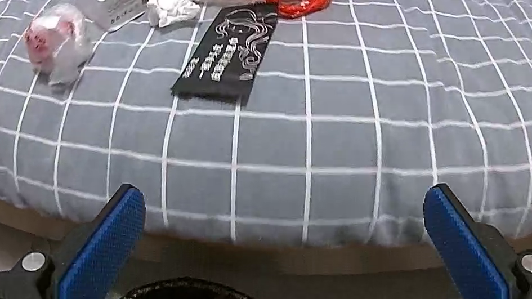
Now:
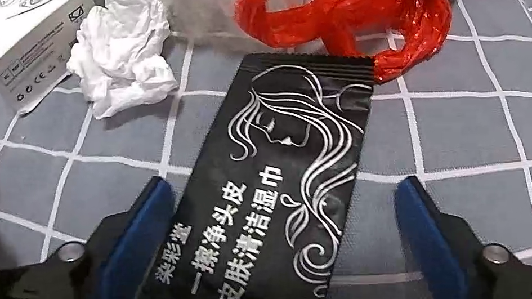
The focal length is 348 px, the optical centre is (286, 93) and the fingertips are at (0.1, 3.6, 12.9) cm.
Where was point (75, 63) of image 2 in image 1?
[150, 3]
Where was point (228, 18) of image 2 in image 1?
out of view
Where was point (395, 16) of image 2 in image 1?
out of view
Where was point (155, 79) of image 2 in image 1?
[189, 12]
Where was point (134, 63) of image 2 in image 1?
[179, 7]
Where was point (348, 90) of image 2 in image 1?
[268, 16]
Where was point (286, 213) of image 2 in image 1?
[239, 51]
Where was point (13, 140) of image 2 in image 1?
[107, 41]
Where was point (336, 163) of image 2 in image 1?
[260, 36]
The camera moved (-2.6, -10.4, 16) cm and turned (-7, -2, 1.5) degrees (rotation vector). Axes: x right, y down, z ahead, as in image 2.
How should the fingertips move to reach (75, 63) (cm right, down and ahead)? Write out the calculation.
Match in image 1: (150, 3)
Lens distortion: too large to triangulate
Depth by eye: about 13.2 cm
Right of the camera: about -9.3 cm
Down from the camera: about -1.3 cm
From the fingertips = (right, down, depth) - fingertips = (-9.3, -1.3, 13.2) - (0.1, 3.6, 12.9) = (-9.4, -4.9, 0.3) cm
Is that point where the fingertips would close? no
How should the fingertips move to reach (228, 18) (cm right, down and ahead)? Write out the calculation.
Match in image 1: out of view, so can't triangulate
Depth by eye: about 14.2 cm
Right of the camera = (x - centre x) * depth / focal length = (228 - 286) * 14.2 / 348 = -2.4 cm
Down from the camera = (y - centre y) * depth / focal length = (18 - 93) * 14.2 / 348 = -3.1 cm
From the fingertips = (right, down, depth) - fingertips = (-2.4, -3.1, 14.2) - (0.1, 3.6, 12.9) = (-2.5, -6.7, 1.3) cm
Is that point where the fingertips would close? no
